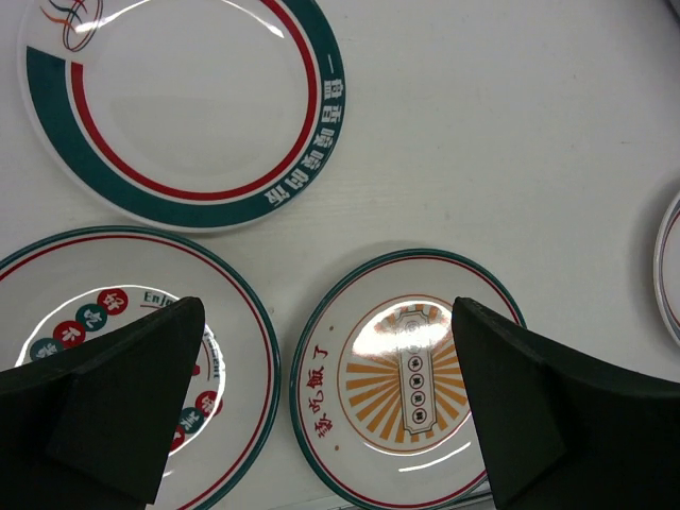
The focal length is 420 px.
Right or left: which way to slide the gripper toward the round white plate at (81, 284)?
left
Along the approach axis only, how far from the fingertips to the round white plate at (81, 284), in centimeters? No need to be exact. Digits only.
7
